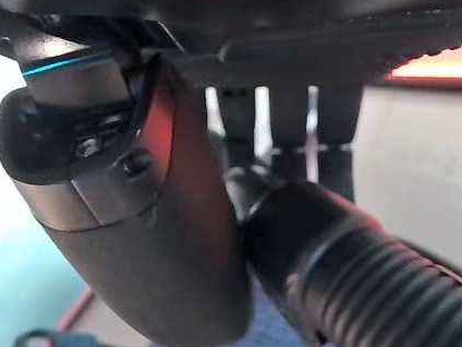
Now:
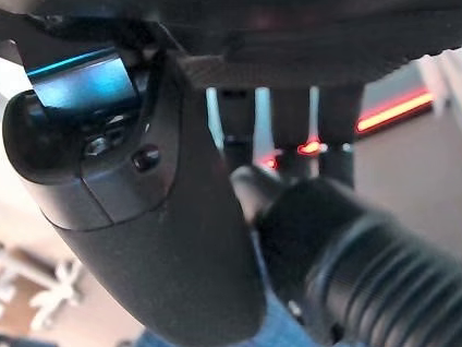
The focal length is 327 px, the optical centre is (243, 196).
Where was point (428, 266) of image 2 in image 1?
on the gripper
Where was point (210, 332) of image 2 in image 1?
on the gripper
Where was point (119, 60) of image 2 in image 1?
moved
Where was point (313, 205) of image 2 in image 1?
on the gripper
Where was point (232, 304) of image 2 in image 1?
on the gripper
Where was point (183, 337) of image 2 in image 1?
on the gripper
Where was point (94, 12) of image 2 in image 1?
on the gripper
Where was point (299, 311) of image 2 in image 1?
on the gripper
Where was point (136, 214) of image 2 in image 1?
on the gripper
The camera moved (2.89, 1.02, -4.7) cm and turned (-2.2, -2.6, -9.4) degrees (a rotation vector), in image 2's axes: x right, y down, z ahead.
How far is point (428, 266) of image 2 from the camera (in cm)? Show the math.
In image 1: it moves with the camera, so can't triangulate
Estimated depth ≈ 6.3 cm
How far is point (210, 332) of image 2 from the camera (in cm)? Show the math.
In image 1: it moves with the camera, so can't triangulate
Estimated depth ≈ 9.2 cm
